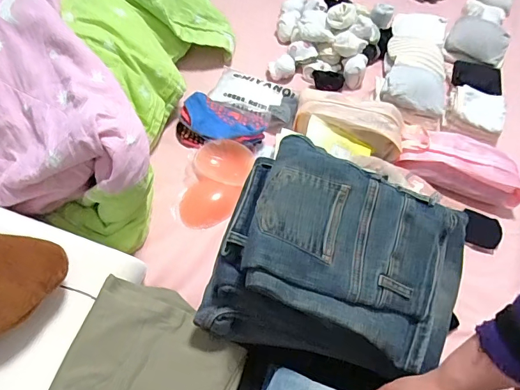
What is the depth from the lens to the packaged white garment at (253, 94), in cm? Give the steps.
Opposite edges: (213, 88), (294, 117)
Physical size across the view: about 18.8 cm
Size in the image = sqrt((294 - 213)^2 + (117 - 88)^2) = 86 px
Focal length: about 420 px
Depth = focal length * physical size / size in the image = 420 * 18.8 / 86 = 91.8 cm
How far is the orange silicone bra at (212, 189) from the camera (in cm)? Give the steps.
Opposite edges: (232, 140), (194, 228)
Physical size across the view: about 18.6 cm
Size in the image = sqrt((232 - 194)^2 + (228 - 140)^2) = 96 px
Depth = focal length * physical size / size in the image = 420 * 18.6 / 96 = 81.4 cm
